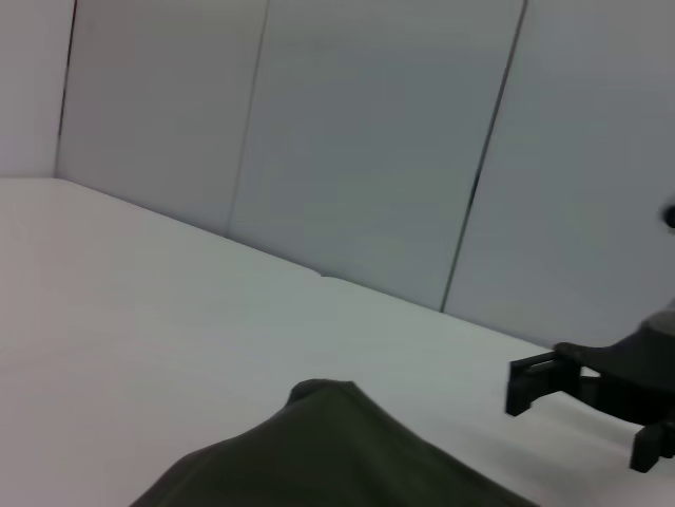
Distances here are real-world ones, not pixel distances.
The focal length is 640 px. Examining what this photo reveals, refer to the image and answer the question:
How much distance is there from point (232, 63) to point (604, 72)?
0.52m

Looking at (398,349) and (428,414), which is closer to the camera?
(428,414)

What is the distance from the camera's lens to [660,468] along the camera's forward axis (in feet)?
1.86

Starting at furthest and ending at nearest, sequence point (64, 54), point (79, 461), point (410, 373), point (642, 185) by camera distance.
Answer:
point (64, 54) → point (642, 185) → point (410, 373) → point (79, 461)

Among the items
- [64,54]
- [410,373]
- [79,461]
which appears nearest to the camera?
[79,461]

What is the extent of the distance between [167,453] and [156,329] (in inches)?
8.38

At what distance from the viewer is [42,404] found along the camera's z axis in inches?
17.87

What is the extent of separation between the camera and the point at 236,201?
1.01 meters

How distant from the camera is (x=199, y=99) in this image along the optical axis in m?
1.01

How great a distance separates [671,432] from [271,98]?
719 millimetres

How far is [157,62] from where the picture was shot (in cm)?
103.4

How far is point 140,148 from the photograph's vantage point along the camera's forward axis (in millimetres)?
1073

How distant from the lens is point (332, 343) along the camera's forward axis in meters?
0.69

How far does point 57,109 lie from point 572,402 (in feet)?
3.06

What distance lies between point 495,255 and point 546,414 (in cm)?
27.4

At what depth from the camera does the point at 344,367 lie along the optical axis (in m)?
0.64

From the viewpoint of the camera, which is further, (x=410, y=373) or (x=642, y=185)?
(x=642, y=185)

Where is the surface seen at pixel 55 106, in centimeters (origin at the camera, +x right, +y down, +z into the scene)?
(-46.7, -25.8, 110.3)

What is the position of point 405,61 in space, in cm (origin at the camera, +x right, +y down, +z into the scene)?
(10.1, -26.4, 86.9)

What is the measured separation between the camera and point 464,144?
33.53 inches

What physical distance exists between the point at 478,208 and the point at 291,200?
0.924ft

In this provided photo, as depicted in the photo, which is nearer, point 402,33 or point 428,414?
point 428,414

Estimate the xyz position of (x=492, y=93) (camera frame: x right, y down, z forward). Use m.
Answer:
(0.207, -0.211, 0.829)
